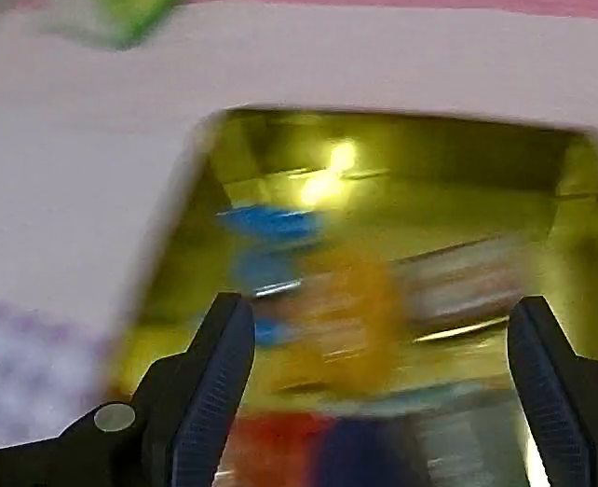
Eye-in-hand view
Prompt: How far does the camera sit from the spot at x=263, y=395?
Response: 9.4 in

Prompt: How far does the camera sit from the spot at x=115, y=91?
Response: 14.5 in

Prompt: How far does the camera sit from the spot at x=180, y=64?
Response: 14.6 in

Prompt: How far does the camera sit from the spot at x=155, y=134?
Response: 13.4 in

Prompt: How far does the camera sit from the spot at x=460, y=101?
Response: 12.0 in

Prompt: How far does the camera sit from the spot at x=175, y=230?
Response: 9.6 in

